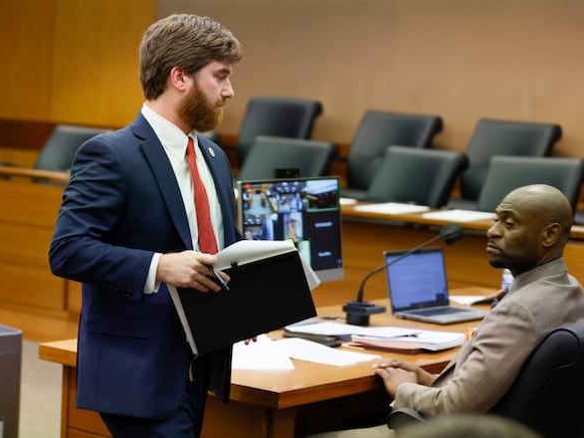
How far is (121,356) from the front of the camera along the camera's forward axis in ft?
11.2

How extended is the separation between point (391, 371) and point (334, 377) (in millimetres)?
169

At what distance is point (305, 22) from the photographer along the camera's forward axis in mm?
14290

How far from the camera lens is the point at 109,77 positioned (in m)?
15.8

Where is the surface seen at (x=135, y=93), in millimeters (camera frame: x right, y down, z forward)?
(-1389, -1109, 15506)

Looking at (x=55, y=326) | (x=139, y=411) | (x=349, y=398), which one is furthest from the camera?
(x=55, y=326)

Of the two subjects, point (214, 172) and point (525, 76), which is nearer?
point (214, 172)

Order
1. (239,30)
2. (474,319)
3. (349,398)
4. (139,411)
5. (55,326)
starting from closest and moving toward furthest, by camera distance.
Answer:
1. (139,411)
2. (349,398)
3. (474,319)
4. (55,326)
5. (239,30)

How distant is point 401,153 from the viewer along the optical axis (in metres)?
10.7

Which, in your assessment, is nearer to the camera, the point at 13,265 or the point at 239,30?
the point at 13,265

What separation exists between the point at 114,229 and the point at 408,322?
2.43m

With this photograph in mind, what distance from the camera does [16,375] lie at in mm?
5113

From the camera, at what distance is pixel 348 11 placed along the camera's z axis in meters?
13.9

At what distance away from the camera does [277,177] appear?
5715mm

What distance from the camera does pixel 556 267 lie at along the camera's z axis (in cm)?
401

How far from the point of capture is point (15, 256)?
975 centimetres

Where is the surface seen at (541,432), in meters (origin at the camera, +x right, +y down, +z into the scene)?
(0.53, 0.45, 3.71)

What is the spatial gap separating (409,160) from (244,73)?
14.7 feet

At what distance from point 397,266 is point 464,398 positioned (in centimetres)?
211

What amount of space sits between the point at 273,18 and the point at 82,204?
11.3 m

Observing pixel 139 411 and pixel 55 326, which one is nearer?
pixel 139 411

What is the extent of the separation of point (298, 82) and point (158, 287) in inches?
438

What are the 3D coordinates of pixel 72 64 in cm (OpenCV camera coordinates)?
(-202, -142, 1613)
